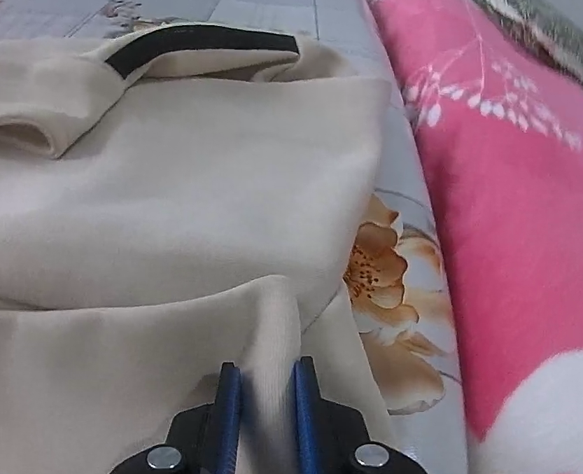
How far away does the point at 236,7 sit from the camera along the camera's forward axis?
15.35 inches

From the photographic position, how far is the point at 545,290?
0.609ft

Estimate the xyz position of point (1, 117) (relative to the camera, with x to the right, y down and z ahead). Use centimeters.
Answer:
(-13.4, -5.9, 16.3)

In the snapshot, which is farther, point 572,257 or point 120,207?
point 572,257

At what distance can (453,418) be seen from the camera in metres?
0.148

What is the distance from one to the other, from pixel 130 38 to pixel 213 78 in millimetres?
57

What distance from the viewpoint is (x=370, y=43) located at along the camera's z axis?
0.380 metres

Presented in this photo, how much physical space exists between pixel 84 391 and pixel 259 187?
107 millimetres

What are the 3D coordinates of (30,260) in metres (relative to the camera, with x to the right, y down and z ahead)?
(-0.087, 0.007, 0.125)

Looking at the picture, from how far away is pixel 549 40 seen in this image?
486mm

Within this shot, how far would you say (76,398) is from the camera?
113mm

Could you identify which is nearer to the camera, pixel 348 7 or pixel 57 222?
pixel 57 222

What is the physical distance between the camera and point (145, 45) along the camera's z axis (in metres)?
0.204

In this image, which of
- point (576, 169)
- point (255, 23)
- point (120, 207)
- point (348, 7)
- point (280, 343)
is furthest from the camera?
point (348, 7)

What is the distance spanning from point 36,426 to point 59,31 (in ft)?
1.030

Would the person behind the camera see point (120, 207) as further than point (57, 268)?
Yes

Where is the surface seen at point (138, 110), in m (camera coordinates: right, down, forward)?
(-0.076, -0.065, 0.203)

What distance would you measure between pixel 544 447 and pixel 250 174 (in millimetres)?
170

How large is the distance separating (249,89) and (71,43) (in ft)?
0.365

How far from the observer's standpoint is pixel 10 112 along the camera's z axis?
164 mm

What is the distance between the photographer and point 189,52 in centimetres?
22.0

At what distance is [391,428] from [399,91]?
282mm

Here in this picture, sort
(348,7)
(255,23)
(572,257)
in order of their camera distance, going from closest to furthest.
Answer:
(572,257), (255,23), (348,7)
